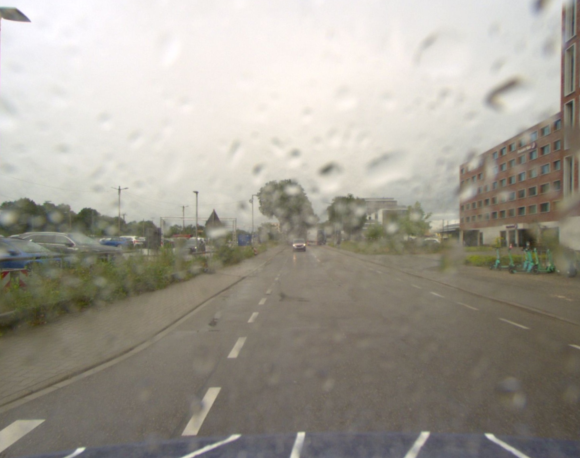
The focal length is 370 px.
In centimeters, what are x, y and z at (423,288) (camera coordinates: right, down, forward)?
(537, 240, 1440)

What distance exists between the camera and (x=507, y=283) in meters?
14.9

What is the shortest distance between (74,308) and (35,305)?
1039 millimetres

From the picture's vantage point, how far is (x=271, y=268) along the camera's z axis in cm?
2270

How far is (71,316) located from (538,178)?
69377mm

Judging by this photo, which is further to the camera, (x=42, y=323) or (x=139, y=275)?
(x=139, y=275)

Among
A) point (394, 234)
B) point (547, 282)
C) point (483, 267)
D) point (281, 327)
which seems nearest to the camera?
point (281, 327)

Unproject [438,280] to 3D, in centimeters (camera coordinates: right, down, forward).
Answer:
(701, 245, 1697)

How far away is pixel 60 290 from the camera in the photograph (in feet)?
29.3

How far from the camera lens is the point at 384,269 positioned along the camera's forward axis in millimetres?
24950

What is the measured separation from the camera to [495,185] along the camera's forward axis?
73755mm

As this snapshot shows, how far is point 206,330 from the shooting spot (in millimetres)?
6955

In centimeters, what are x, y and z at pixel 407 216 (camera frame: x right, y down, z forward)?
(1636, -163, 5046)

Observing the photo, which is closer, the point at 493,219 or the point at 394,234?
the point at 394,234

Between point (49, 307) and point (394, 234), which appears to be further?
point (394, 234)

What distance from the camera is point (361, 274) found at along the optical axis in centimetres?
1998

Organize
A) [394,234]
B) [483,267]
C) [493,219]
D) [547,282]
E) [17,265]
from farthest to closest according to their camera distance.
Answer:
[493,219] → [394,234] → [483,267] → [547,282] → [17,265]

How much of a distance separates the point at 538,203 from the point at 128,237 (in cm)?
6201

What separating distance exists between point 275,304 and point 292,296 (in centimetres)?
138

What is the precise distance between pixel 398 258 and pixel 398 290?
84.0 feet

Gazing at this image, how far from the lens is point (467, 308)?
10140mm

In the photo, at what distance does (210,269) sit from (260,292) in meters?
8.63

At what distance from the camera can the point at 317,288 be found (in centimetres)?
1340
